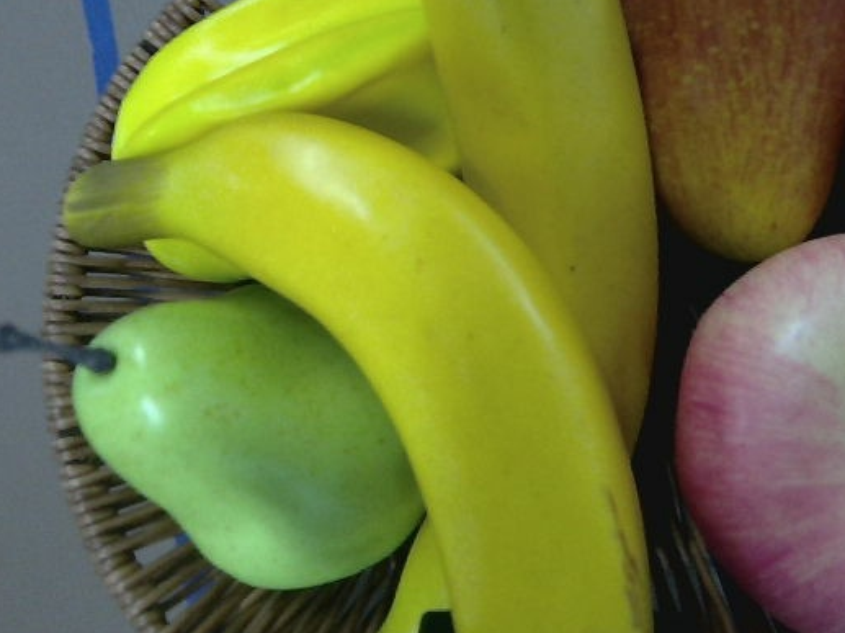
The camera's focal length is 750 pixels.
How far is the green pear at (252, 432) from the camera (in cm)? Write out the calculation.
Real span ≈ 7.7 cm
Endpoints: (132, 312), (378, 558)
Span in pixels = √((378 - 132)² + (558 - 312)²) = 348 px
Depth = focal length × real span / span in pixels = 750 × 7.7 / 348 = 16.6 cm
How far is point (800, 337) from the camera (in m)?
0.14
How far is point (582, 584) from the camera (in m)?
0.11
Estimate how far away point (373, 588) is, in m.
0.20
